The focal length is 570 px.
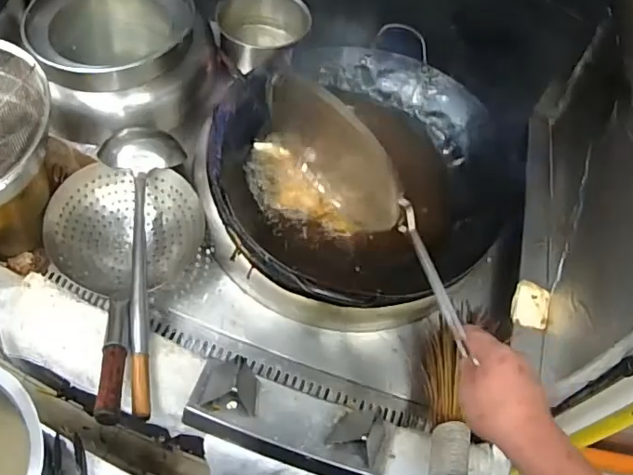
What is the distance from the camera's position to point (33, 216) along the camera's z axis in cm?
74.8

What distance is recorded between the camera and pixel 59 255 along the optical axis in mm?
767

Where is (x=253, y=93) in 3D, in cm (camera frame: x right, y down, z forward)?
(-9.4, -21.6, 83.9)

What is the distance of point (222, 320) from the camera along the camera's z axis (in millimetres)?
822

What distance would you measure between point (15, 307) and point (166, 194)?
0.940 feet

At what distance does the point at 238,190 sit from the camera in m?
0.79

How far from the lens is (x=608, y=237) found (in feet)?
2.31

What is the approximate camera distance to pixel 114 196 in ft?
2.79

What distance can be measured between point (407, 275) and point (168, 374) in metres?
0.34

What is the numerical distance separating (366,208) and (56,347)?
1.472ft

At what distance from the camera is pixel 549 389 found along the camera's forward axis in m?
0.74

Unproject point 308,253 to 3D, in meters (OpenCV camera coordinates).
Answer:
(-0.011, 0.022, 0.769)

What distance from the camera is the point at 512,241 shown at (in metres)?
0.89

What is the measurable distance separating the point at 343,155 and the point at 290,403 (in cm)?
34.0

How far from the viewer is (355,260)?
777mm

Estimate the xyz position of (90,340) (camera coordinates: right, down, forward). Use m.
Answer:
(-0.287, 0.141, 0.693)
